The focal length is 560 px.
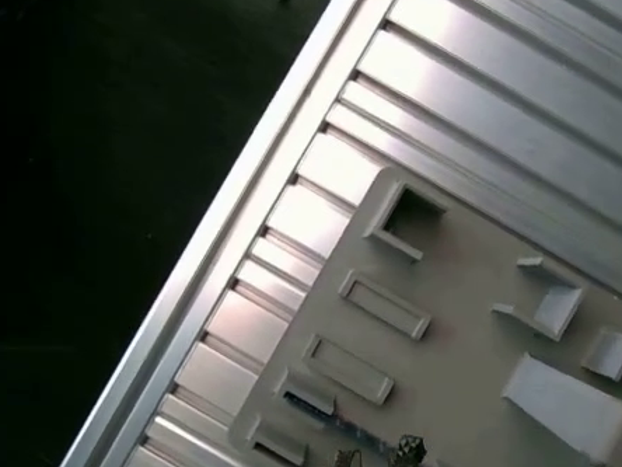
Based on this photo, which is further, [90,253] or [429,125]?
[90,253]

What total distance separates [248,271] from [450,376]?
0.487 ft

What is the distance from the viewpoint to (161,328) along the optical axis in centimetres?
36.8

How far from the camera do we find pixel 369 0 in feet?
1.233

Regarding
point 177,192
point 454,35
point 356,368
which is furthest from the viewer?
point 177,192

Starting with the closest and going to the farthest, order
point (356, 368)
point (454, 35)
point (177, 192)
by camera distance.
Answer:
1. point (356, 368)
2. point (454, 35)
3. point (177, 192)

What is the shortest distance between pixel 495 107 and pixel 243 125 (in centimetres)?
89.9

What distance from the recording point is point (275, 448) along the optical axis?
1.088 feet

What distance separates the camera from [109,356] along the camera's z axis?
1.198 meters

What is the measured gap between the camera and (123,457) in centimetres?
36.6

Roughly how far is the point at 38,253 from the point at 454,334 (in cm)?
111.3

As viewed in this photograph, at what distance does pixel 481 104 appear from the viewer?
36.7cm

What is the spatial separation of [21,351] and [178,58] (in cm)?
72.0

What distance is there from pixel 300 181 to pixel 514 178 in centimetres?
14.3

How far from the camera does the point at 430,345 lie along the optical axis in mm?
353

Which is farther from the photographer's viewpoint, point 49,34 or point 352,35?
point 49,34

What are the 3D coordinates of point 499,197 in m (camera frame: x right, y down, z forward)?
(0.125, -0.024, 0.364)

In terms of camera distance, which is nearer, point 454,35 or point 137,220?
point 454,35

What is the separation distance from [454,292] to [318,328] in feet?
0.299

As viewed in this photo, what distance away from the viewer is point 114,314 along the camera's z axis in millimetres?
1207

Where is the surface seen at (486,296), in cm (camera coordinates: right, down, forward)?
(11.4, 4.1, 35.4)

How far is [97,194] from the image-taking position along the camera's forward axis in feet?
4.046

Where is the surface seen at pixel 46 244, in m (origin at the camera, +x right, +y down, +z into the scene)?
(-0.572, 0.025, 1.232)
